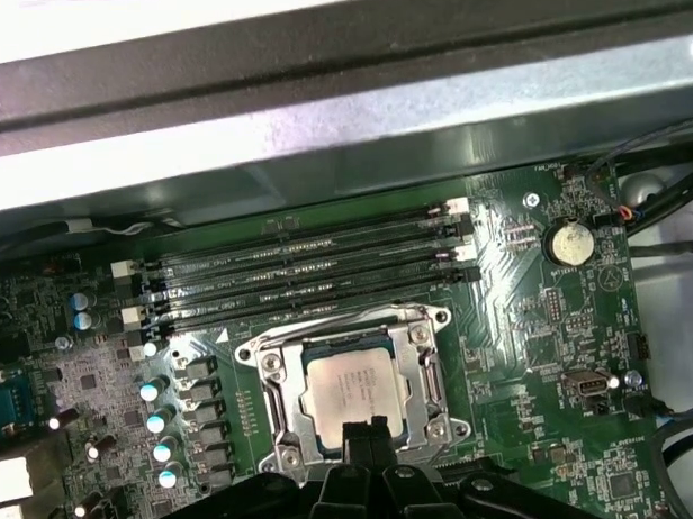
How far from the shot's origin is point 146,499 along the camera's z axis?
0.208m

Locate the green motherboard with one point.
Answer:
(523, 364)

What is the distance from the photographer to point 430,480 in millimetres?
108

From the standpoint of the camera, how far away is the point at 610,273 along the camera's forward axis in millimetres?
215

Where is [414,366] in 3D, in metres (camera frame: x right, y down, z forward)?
(0.031, 0.049, 0.204)

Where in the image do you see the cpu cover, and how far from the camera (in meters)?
[424, 380], 0.206 meters

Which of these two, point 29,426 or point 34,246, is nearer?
point 34,246

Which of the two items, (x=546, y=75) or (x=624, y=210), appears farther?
(x=624, y=210)

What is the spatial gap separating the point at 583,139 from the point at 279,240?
132mm

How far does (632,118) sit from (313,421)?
17.3 cm

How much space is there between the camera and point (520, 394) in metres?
0.214

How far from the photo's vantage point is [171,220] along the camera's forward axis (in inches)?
7.75

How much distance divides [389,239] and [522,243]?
0.064m

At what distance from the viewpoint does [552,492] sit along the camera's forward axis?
8.52 inches

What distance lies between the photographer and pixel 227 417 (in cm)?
20.9

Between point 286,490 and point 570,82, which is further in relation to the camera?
point 286,490

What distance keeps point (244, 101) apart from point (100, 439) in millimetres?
201

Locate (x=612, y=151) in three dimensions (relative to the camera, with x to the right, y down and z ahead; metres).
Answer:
(0.119, -0.049, 0.201)

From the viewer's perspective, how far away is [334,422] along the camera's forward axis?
8.00 inches
